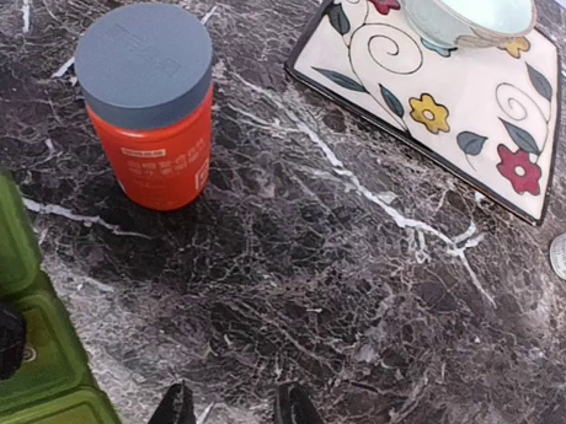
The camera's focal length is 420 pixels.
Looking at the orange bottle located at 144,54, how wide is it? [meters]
0.048 meters
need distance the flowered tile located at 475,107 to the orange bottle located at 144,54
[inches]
9.8 inches
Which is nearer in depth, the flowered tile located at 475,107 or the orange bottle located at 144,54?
the orange bottle
